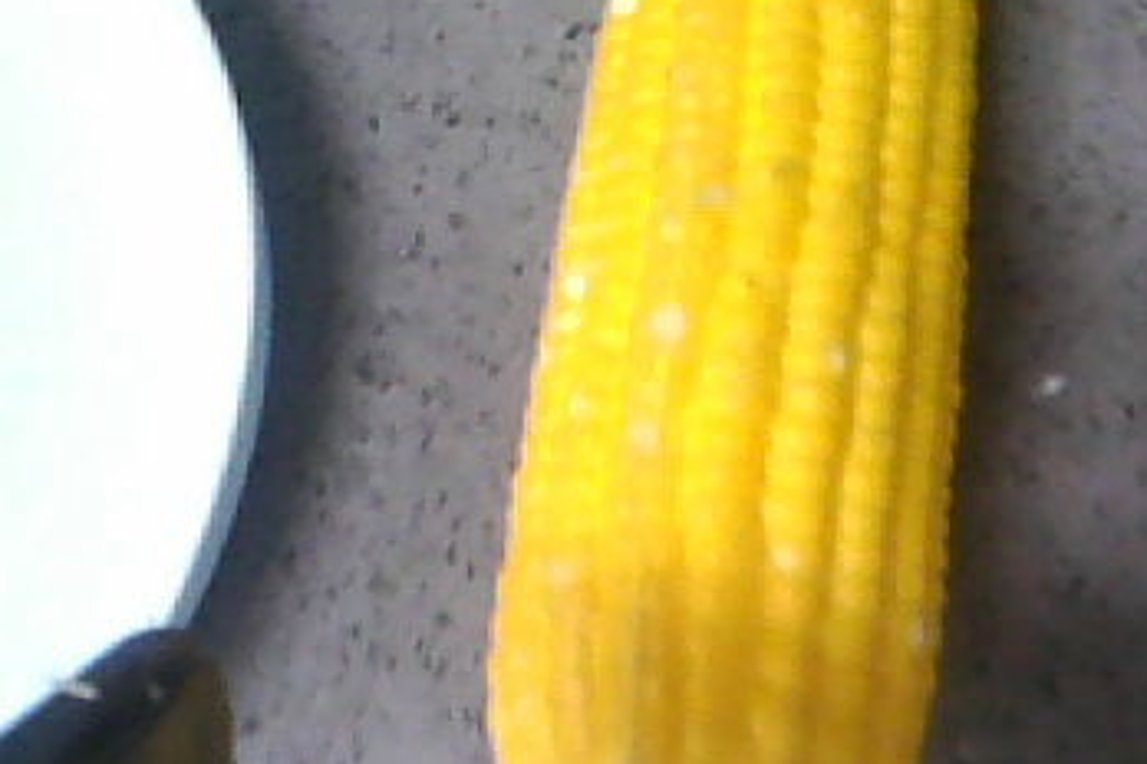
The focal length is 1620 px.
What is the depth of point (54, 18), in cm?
25.5
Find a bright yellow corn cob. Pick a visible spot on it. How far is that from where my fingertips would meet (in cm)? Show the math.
Where the fingertips would meet: pixel (769, 736), depth ≈ 11.7 cm
Bright yellow corn cob: pixel (720, 591), depth ≈ 17.1 cm
Ahead = object depth − fingertip depth = 17.1 − 11.7 = 5.4 cm
Right of the fingertips ≈ -0.4 cm
Down from the fingertips ≈ 0.0 cm
Distance = √(ahead² + right² + down²) = √(5.4² + (-0.4)² + 0.0²) = 5.4 cm
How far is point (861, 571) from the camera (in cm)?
17.5
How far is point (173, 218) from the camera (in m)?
0.236
